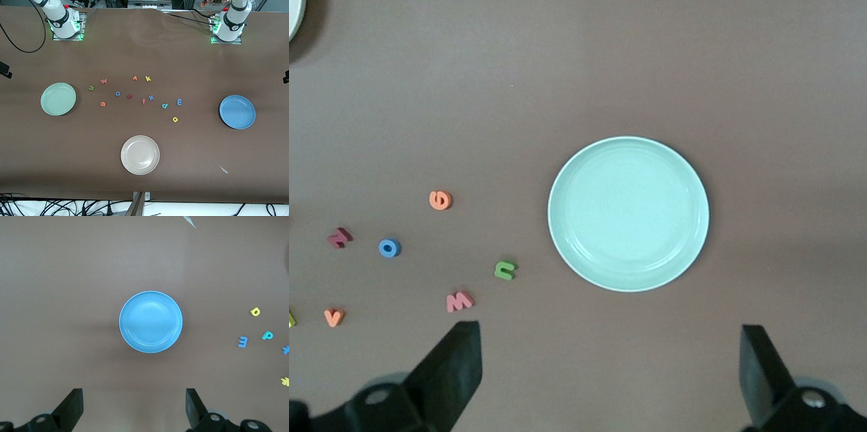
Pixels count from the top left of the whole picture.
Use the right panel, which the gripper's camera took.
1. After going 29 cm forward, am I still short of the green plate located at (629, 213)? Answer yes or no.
Yes.
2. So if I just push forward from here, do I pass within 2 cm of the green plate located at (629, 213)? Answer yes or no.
No.
